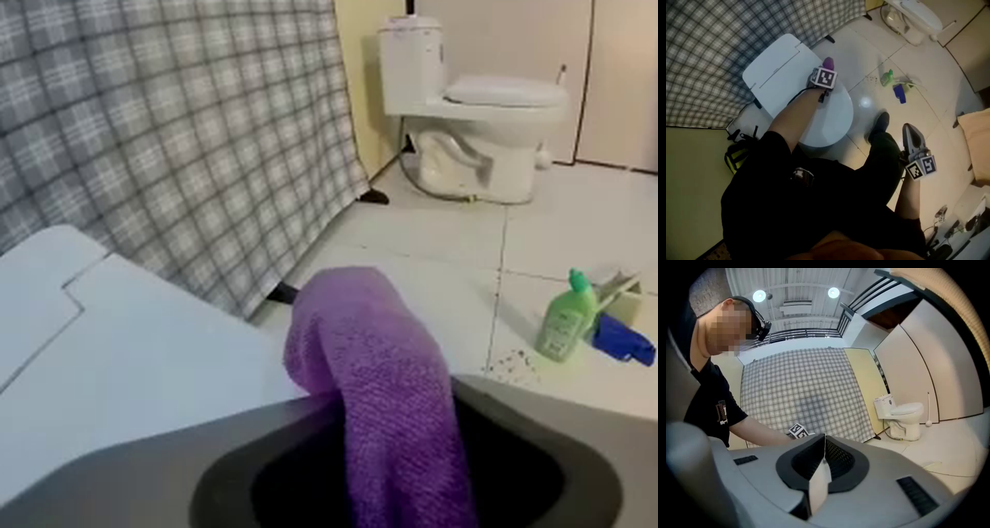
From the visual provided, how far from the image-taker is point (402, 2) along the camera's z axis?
115.2cm

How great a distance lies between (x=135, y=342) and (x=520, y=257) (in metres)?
0.906

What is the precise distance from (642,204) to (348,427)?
1.416 m

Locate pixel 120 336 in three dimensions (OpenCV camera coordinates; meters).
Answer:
(-0.126, 0.045, 0.178)

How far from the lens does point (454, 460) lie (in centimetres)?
7.4

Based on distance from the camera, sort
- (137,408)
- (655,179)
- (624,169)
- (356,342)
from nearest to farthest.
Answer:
(356,342) → (137,408) → (655,179) → (624,169)

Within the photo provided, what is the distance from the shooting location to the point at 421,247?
0.921 m

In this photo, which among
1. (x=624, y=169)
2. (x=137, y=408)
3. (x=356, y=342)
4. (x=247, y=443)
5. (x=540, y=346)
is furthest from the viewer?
(x=624, y=169)

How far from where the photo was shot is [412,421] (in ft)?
0.255

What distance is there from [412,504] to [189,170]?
0.608 metres

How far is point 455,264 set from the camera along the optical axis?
83.6cm

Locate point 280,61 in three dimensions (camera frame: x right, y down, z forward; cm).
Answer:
(-13.6, -48.3, 67.1)

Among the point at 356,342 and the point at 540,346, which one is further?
the point at 540,346

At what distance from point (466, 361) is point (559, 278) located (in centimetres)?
37.5

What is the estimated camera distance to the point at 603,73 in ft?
2.962

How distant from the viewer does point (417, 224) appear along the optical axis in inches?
40.10

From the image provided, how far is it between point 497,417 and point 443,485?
2.5 centimetres

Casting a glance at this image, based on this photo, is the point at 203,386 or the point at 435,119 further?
the point at 435,119

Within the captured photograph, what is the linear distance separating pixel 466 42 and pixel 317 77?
3.101 feet

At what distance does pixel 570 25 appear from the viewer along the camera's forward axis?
874 millimetres

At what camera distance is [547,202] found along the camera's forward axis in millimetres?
959

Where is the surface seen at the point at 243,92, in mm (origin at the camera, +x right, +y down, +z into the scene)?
(-196, -360, 613)
